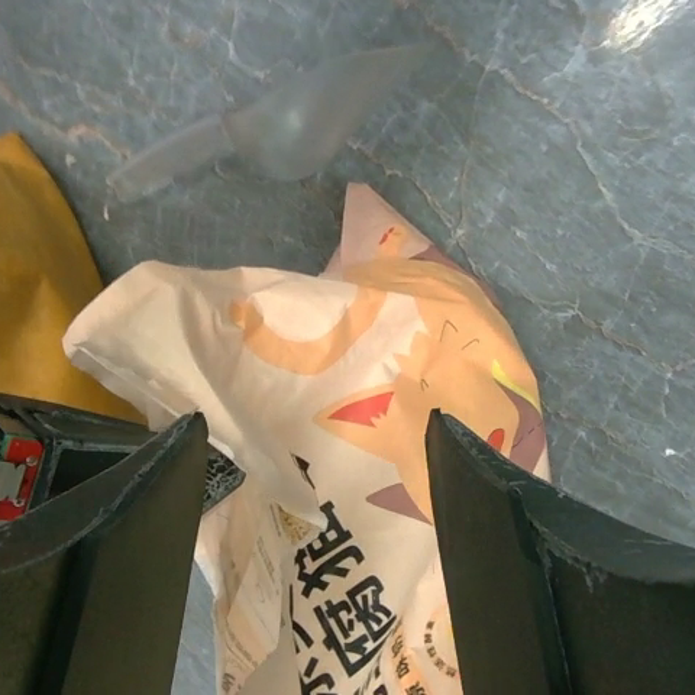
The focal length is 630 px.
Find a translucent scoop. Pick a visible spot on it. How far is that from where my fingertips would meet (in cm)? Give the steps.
Where the fingertips would meet: pixel (316, 427), depth ≈ 14.9 cm
Translucent scoop: pixel (290, 131), depth ≈ 35.4 cm
Ahead = object depth - fingertip depth = 35.4 - 14.9 = 20.5 cm
Right of the fingertips ≈ -1.7 cm
Down from the fingertips ≈ -14.2 cm
Total distance = sqrt(ahead^2 + right^2 + down^2) = sqrt(20.5^2 + (-1.7)^2 + (-14.2)^2) = 25.0 cm
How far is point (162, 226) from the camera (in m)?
0.421
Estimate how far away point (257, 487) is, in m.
0.222
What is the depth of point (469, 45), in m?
0.294
